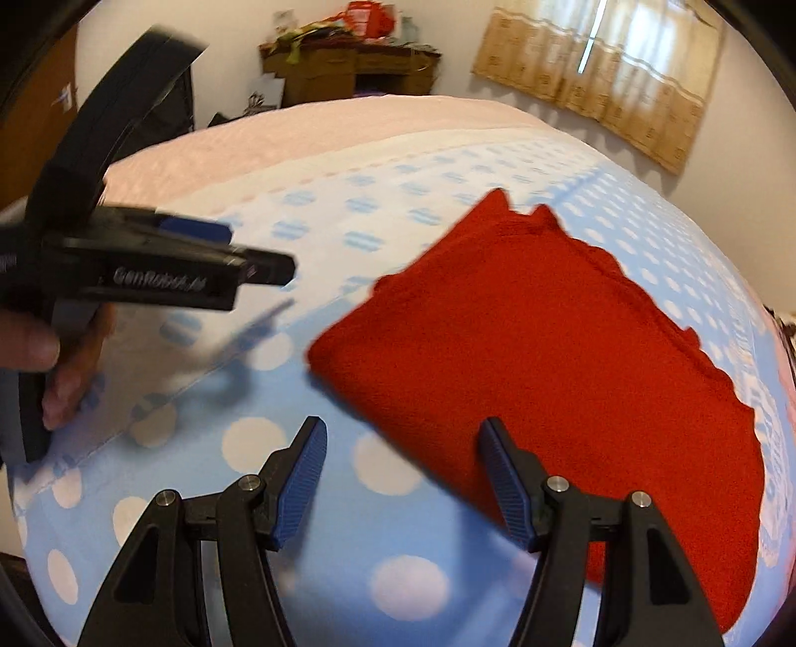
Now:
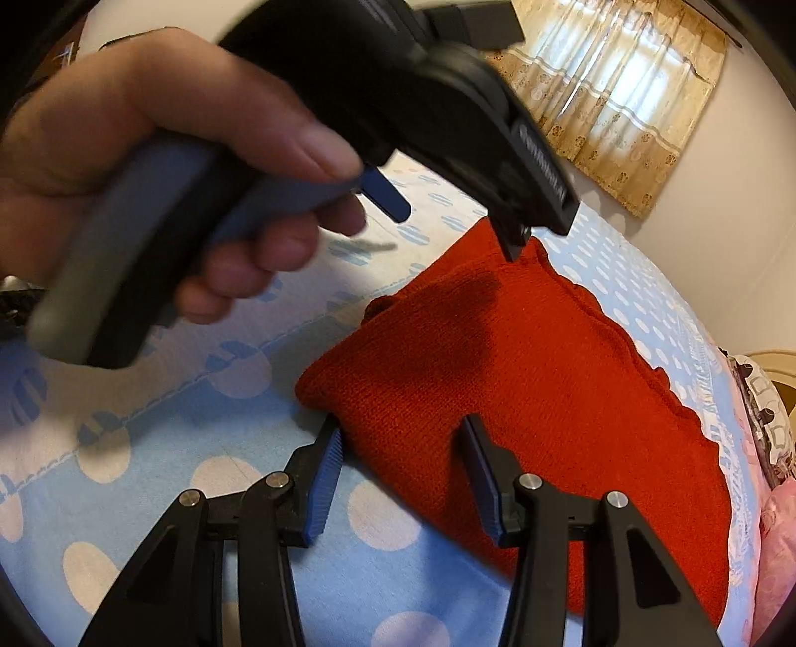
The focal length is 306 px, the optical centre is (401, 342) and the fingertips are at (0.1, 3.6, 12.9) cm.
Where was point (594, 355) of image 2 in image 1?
[615, 320]
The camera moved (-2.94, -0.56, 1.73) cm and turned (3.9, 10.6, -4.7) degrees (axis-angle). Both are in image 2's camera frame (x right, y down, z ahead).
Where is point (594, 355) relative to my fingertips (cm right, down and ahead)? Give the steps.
Same point in image 1: (615, 320)
Lens distortion: too large to triangulate
Estimated depth: about 20.9 cm
Right of the camera: about 15.4 cm
Down from the camera: about 1.0 cm
Offset = (right, down, depth) - fingertips = (15.4, 1.0, 20.9) - (0.1, 3.6, 12.9) = (15.3, -2.6, 8.0) cm
Is that point where the fingertips would close? no
